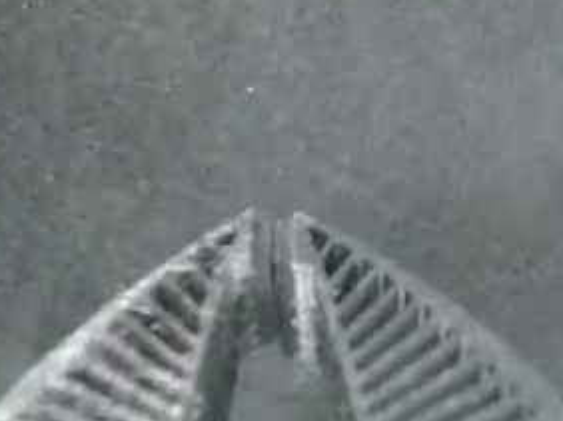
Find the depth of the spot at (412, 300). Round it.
Relative to the camera, the spot at (412, 300) sits at a depth of 11 centimetres.

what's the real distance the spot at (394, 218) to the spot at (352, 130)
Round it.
The actual distance between the spot at (394, 218) and the spot at (352, 130) is close to 2 centimetres.

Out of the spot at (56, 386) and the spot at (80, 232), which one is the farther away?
In this photo, of the spot at (56, 386) and the spot at (80, 232), the more distant one is the spot at (80, 232).

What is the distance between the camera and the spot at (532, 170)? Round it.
As far as I can tell, the spot at (532, 170) is 18 centimetres from the camera.

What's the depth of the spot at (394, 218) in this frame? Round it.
The depth of the spot at (394, 218) is 17 centimetres.

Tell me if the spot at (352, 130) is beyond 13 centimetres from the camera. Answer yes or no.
yes

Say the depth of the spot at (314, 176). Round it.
The camera depth at the spot at (314, 176) is 17 centimetres.

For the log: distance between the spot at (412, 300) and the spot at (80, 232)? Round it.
The distance separating the spot at (412, 300) and the spot at (80, 232) is roughly 7 centimetres.

